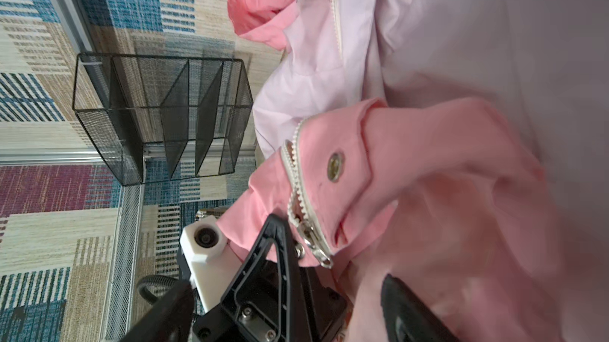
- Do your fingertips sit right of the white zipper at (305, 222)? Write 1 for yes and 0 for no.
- 0
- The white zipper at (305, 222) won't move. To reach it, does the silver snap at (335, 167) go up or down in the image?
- down
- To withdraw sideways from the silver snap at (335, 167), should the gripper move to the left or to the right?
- left
